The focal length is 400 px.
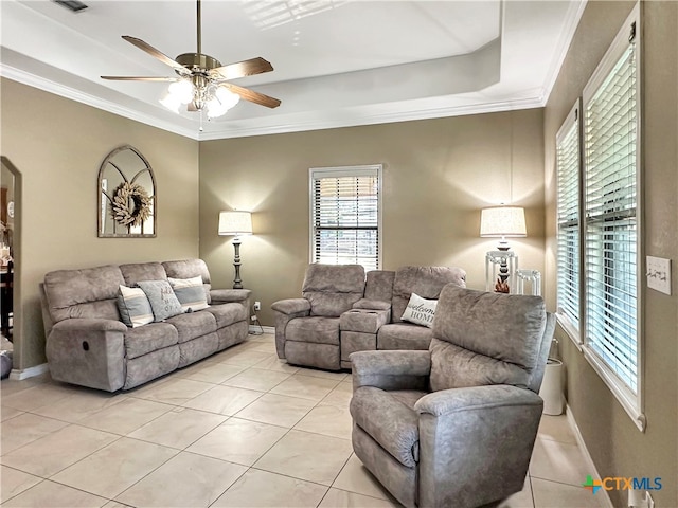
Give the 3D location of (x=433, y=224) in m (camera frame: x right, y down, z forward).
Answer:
(1.12, -0.34, 4.71)

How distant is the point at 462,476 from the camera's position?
6.11 ft

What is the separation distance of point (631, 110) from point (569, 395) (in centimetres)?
217

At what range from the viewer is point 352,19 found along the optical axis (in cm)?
334

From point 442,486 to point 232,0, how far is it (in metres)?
3.50

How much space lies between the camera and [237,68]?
2.51 m

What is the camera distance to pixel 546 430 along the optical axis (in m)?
2.85

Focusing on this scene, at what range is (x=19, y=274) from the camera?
3.71 m

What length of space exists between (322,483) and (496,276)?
3086 millimetres

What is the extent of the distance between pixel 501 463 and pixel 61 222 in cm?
437

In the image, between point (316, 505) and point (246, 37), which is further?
point (246, 37)

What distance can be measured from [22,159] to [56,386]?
83.0 inches

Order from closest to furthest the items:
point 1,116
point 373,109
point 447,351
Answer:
point 447,351, point 1,116, point 373,109

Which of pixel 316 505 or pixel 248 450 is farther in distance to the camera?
pixel 248 450

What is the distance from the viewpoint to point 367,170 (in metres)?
4.98

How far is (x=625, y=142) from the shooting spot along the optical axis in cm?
172

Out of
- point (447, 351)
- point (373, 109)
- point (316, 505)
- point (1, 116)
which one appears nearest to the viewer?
point (316, 505)

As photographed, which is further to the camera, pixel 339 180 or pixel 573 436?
pixel 339 180

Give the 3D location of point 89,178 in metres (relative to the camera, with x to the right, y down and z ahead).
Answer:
(-2.69, -0.82, 4.30)

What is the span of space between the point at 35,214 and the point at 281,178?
8.94 feet

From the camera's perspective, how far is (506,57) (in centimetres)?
333

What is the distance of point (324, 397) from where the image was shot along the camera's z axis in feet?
11.2

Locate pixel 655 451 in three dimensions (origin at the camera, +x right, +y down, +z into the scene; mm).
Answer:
(1105, 690, 1394)
